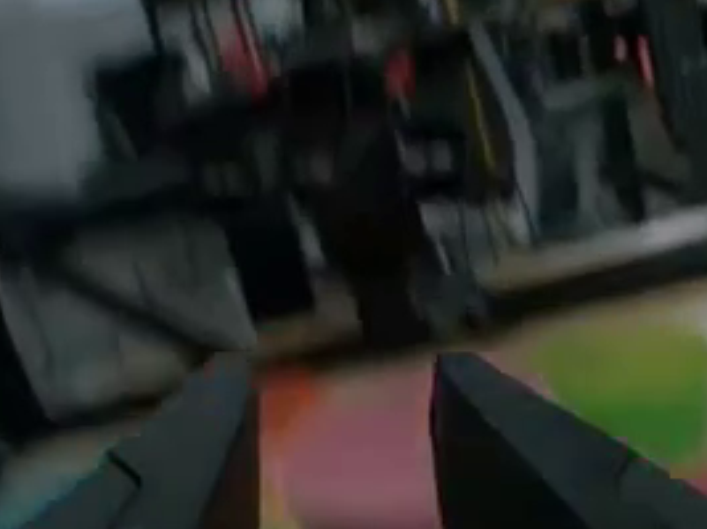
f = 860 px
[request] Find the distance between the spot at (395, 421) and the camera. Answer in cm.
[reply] 52.3
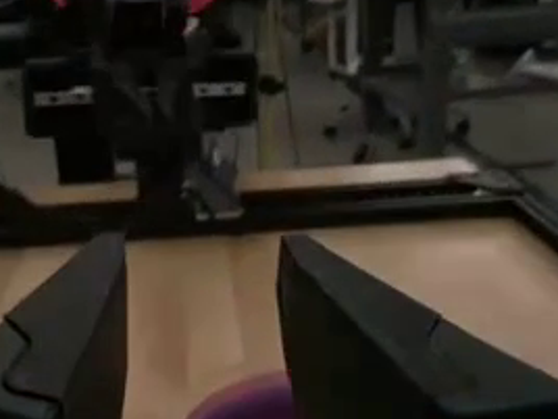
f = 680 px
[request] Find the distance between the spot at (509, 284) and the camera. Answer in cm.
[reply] 65.0
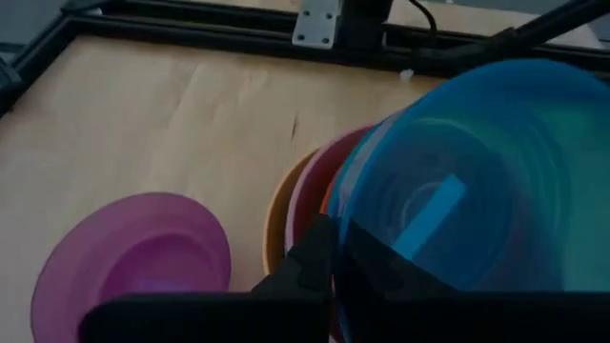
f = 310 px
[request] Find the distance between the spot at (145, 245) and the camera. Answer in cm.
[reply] 25.4
